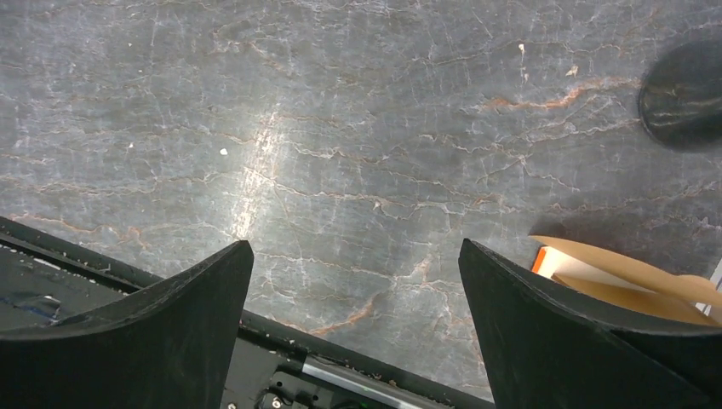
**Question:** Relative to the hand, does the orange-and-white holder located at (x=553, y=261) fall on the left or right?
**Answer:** Right.

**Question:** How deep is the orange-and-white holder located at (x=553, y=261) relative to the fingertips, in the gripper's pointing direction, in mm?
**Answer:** The orange-and-white holder located at (x=553, y=261) is 89mm ahead.

